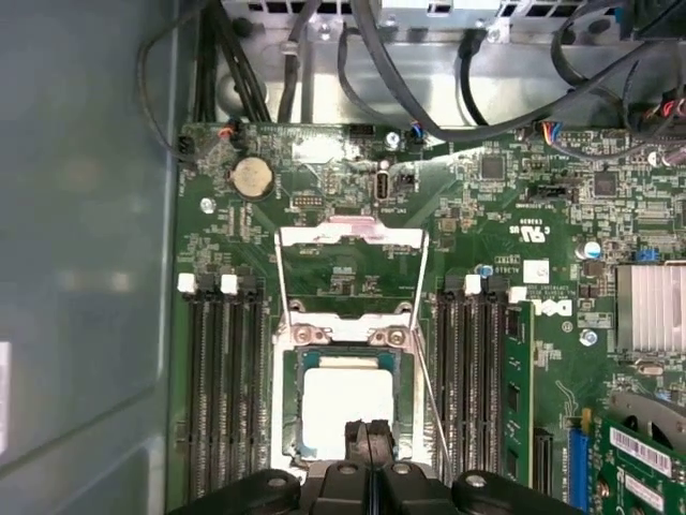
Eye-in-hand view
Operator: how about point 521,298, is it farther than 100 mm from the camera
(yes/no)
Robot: yes
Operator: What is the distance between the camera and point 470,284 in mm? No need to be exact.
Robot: 197 mm
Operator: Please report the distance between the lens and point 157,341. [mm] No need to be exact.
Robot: 205 mm
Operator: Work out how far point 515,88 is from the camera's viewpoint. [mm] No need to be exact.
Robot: 234 mm
